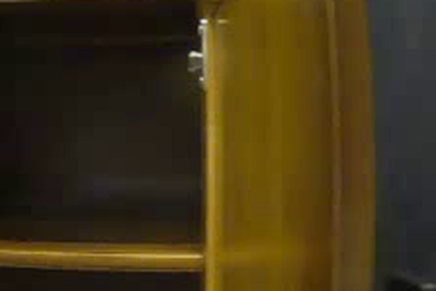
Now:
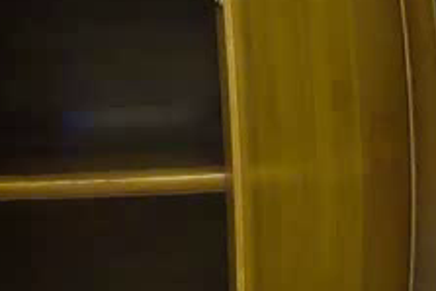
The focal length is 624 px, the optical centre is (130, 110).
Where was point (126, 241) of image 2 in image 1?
out of view
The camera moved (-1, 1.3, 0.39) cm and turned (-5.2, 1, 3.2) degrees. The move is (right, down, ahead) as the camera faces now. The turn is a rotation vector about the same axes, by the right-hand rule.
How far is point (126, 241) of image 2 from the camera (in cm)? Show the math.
Match in image 1: out of view, so can't triangulate
Estimated depth ~ 53.0 cm
